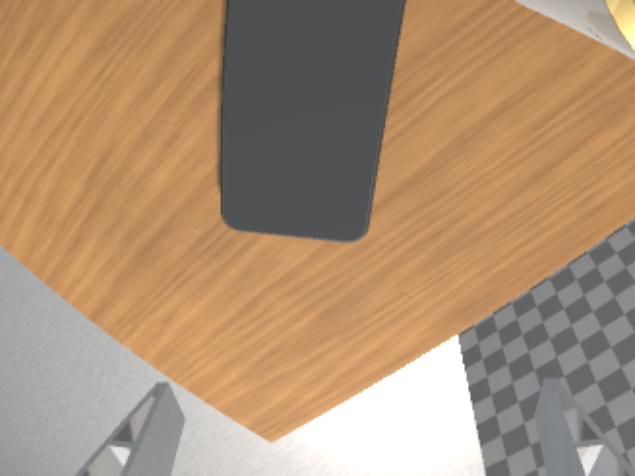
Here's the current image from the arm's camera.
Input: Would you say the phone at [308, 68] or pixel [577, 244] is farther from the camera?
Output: Pixel [577, 244]
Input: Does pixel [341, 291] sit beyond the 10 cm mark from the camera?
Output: Yep
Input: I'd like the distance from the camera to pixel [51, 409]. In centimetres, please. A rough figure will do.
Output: Approx. 144 cm
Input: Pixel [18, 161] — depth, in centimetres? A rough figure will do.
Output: Approx. 25 cm
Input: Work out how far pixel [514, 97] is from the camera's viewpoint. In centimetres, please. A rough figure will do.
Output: Approx. 21 cm
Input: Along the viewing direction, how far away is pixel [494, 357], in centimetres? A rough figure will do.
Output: Approx. 72 cm
